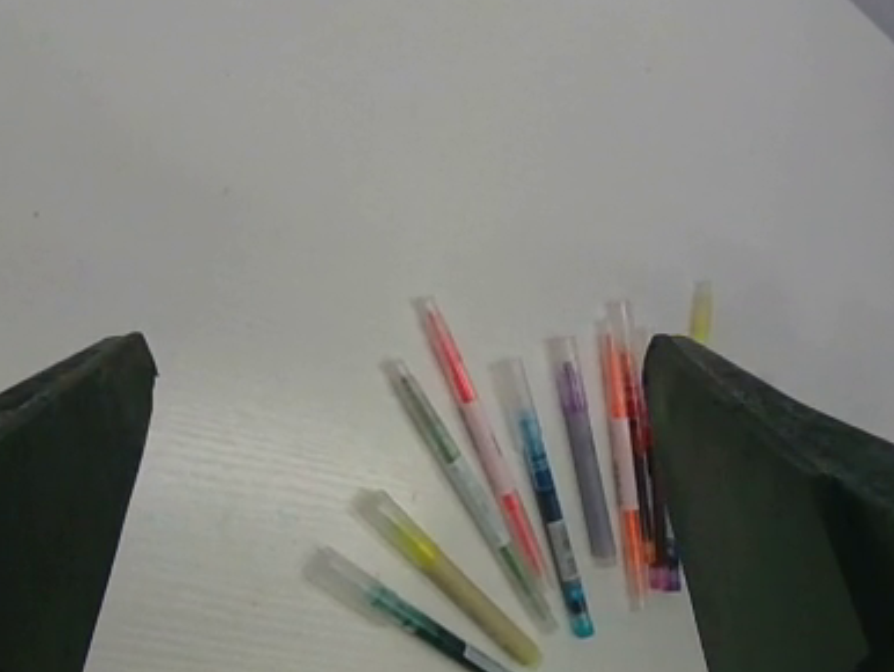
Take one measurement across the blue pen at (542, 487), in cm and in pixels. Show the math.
True span ~ 13.9 cm
Endpoints: (505, 360), (586, 636)
Span in pixels = sqrt((586 - 505)**2 + (636 - 360)**2) = 288 px
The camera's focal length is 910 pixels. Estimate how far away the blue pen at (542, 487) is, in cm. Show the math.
Depth = focal length * true span / span in pixels = 910 * 13.9 / 288 = 43.9 cm
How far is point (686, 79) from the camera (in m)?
0.592
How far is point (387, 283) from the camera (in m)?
0.413
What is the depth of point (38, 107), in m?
0.333
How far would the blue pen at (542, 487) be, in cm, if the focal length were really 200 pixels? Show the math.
Depth = focal length * true span / span in pixels = 200 * 13.9 / 288 = 9.7 cm
